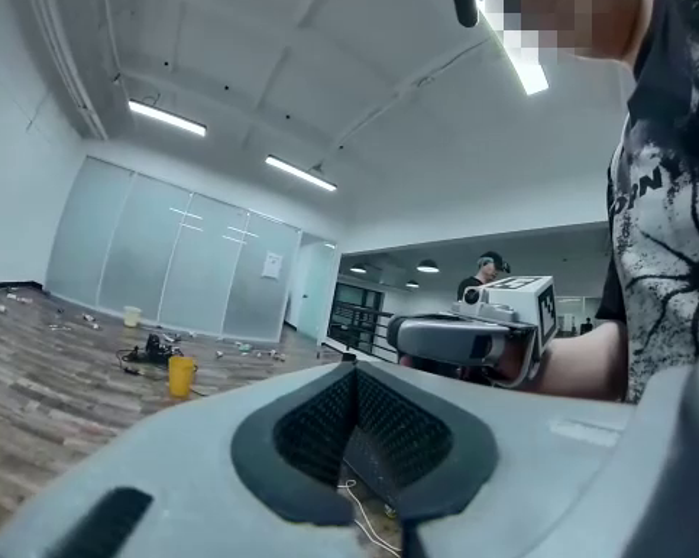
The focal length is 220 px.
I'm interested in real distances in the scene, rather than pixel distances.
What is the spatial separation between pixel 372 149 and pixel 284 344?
13.156ft

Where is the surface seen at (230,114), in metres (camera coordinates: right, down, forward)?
(-1.893, -2.548, 2.627)

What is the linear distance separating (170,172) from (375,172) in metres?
3.837

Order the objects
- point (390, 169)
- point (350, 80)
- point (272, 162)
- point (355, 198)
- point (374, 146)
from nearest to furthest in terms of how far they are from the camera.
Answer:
point (350, 80) → point (272, 162) → point (374, 146) → point (390, 169) → point (355, 198)

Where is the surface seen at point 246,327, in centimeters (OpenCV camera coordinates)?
(-192.0, 93.4, 386.8)

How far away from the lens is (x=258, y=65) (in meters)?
1.987

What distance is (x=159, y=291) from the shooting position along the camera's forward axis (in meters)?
2.979

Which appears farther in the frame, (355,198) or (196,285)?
(355,198)

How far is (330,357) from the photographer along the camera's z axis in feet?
12.884

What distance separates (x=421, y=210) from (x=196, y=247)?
153.16 inches

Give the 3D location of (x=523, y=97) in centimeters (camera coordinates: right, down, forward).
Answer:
(214.1, -216.9, 168.5)

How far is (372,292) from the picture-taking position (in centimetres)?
599.7

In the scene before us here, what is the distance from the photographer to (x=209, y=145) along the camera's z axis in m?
3.236

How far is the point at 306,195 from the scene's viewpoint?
14.629ft

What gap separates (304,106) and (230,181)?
6.426 feet

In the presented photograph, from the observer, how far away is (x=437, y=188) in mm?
3091

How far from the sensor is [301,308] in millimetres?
5473

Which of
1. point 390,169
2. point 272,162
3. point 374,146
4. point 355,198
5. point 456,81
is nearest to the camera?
point 456,81

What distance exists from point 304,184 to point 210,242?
228.0 centimetres

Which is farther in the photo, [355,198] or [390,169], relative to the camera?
[355,198]

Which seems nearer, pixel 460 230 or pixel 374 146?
pixel 460 230

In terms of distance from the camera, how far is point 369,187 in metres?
4.376

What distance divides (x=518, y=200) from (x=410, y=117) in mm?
1862
